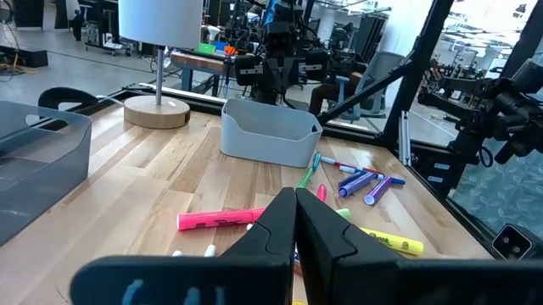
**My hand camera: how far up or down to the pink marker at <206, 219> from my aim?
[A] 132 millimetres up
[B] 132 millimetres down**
B

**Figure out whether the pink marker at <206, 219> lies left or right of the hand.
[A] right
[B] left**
B

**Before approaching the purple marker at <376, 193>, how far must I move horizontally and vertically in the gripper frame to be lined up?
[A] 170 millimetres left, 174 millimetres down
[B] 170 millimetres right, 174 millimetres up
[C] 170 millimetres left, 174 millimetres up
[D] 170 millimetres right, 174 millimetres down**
D

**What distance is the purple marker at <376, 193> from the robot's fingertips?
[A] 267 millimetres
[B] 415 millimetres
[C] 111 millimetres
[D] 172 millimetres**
B

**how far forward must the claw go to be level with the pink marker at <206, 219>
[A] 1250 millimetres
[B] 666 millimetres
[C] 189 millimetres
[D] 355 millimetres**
C

